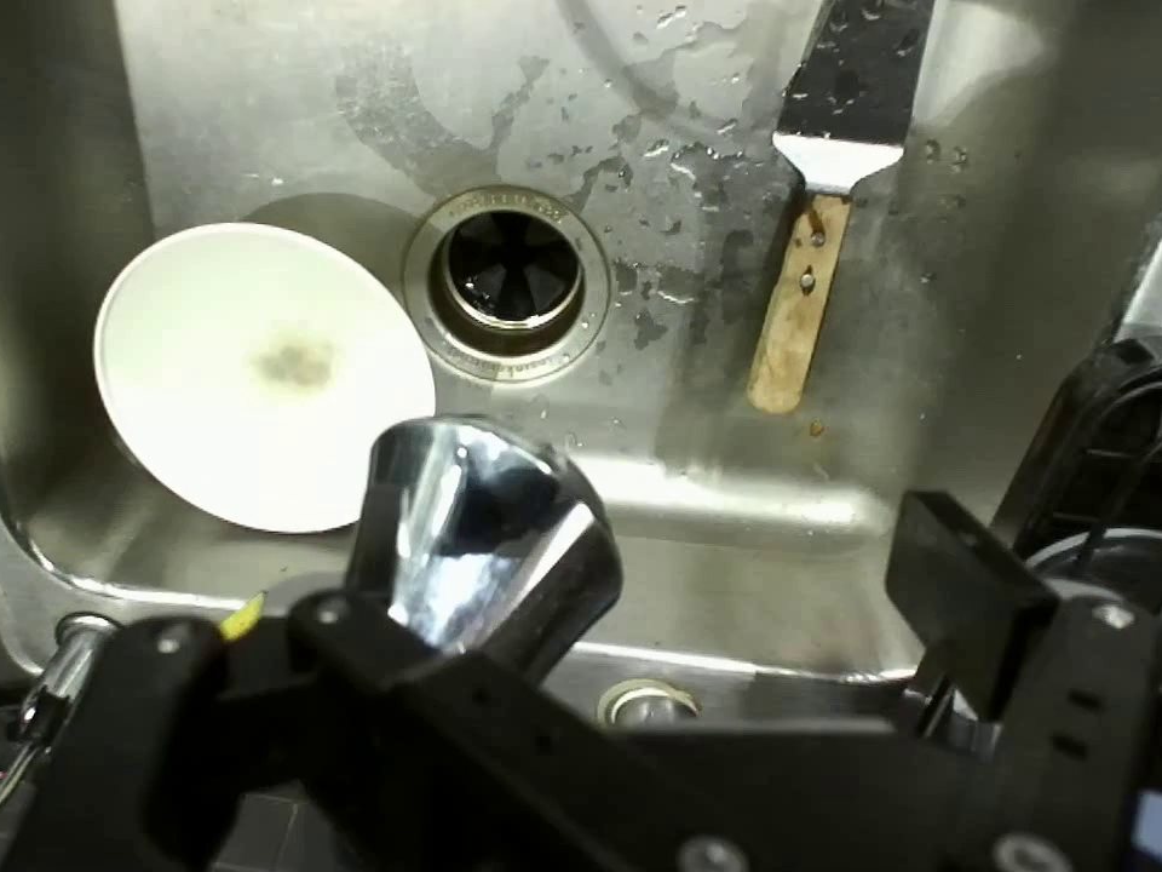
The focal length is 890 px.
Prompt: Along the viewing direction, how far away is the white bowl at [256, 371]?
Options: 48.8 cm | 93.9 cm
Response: 48.8 cm

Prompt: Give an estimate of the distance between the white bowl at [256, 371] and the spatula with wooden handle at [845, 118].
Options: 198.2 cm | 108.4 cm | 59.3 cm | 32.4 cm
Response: 32.4 cm

